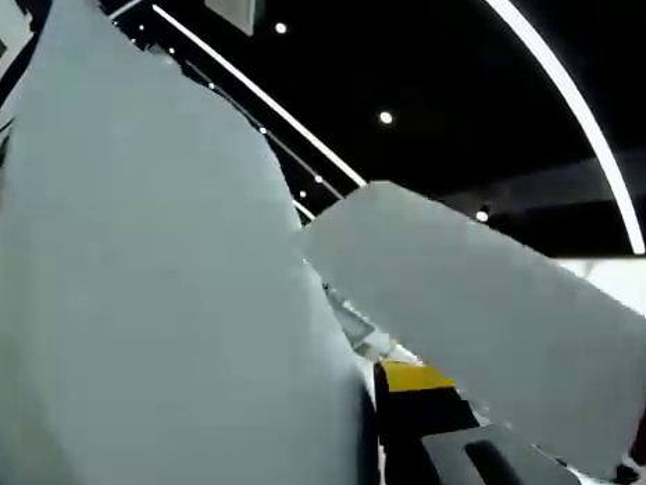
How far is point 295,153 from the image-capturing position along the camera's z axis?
5.45m

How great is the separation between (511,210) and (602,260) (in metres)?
1.27

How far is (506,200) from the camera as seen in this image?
2.81m

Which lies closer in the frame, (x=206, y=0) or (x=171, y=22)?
(x=206, y=0)

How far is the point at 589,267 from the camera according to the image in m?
2.15

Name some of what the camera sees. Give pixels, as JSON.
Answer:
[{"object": "paper", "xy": [485, 320]}]

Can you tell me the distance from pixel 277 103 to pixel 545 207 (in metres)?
3.87

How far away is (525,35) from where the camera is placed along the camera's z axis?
104.9 centimetres

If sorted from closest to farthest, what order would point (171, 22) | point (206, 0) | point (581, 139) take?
point (581, 139), point (206, 0), point (171, 22)

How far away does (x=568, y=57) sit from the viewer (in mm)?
1081

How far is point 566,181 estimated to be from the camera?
1.97m

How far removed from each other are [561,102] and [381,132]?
218.8 centimetres

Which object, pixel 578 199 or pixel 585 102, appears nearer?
pixel 585 102

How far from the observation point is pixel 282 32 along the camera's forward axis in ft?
8.52

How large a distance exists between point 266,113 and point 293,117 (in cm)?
98.5

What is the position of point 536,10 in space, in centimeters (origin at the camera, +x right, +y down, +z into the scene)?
(124.4, -140.3, 97.3)

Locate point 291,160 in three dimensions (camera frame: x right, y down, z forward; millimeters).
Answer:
(-664, -1634, 5724)

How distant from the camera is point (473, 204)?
3.33 meters
